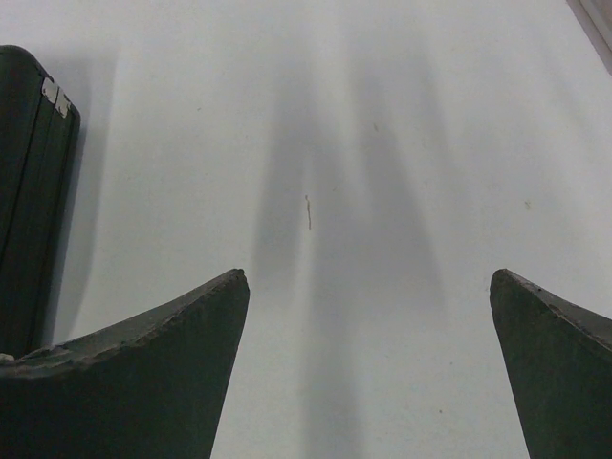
Can you confirm the black briefcase located at 20,119 lies to the right of the end effector? Yes or no?
=> No.
Camera-to-black briefcase located at 20,119 range? Roughly is fine.
=> It's about 0.22 m away.
